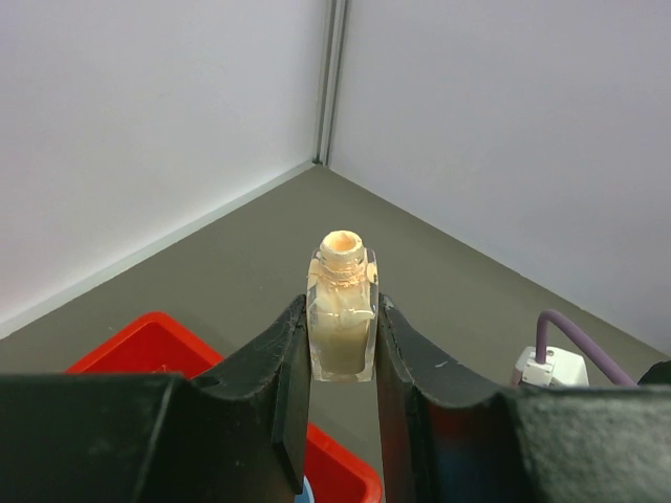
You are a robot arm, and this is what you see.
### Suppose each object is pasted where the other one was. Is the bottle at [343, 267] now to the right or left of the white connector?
Right

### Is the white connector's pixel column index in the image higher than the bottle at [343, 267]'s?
Yes

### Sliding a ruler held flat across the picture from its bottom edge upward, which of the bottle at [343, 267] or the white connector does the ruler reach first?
The white connector

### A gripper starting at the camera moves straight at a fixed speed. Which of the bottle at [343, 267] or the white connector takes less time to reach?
The bottle

